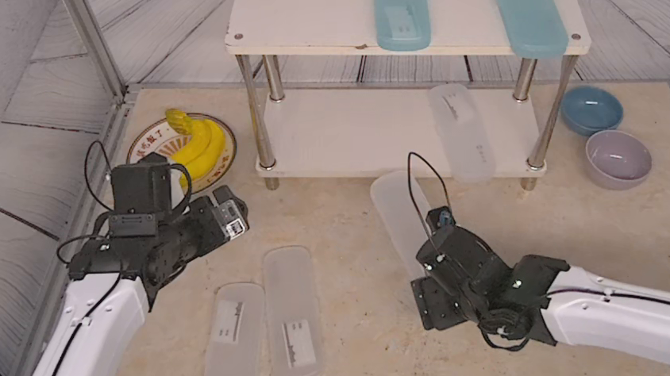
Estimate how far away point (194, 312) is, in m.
0.928
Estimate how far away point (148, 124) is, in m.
1.157
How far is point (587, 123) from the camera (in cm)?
114.1
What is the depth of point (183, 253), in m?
0.706
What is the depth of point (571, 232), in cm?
102.0
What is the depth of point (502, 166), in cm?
102.3
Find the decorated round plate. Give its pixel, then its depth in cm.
(157, 136), 114.5 cm
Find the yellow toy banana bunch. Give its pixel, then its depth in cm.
(201, 147), 106.5 cm
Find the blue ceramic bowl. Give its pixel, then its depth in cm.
(587, 110), 116.9 cm
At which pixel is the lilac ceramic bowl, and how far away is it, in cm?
(615, 159), 108.1 cm
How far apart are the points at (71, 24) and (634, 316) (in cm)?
105.1
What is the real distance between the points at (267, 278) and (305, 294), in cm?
6.7
